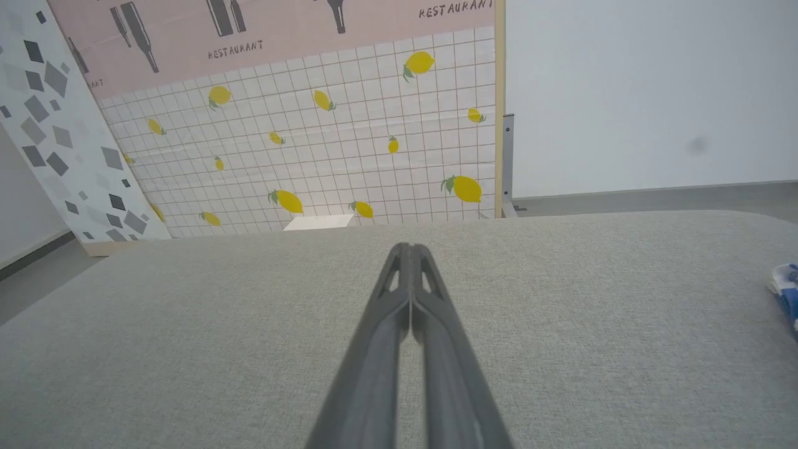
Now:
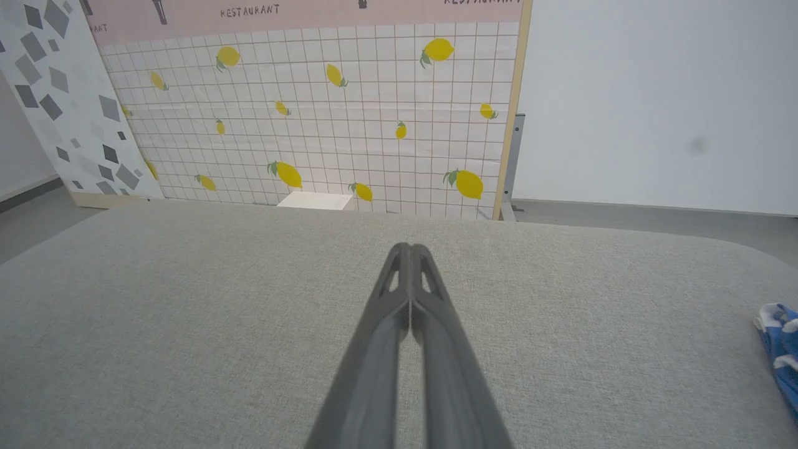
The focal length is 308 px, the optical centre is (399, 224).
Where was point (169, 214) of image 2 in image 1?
[172, 251]
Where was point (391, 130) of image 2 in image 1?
[384, 145]
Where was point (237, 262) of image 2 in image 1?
[238, 288]
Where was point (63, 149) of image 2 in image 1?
[72, 202]
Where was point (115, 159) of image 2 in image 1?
[121, 207]
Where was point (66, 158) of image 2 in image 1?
[75, 211]
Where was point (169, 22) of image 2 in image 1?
[160, 69]
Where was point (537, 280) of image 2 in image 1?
[537, 271]
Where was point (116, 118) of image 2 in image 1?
[119, 167]
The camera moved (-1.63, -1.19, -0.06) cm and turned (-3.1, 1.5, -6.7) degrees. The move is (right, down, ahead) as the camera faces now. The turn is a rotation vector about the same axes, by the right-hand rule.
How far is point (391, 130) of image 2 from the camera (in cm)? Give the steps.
Same point in image 1: (384, 145)
Lens distortion: small
Without the rotation = (384, 145) rotated by (3.1, -1.5, 6.7) degrees = (386, 125)
Parallax in x = 386 - 391 = -5 px, too small to triangulate
Depth ≈ 87.8 cm
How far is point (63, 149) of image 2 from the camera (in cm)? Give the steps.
Same point in image 1: (72, 202)
Lens distortion: too large to triangulate
Depth ≈ 116.8 cm
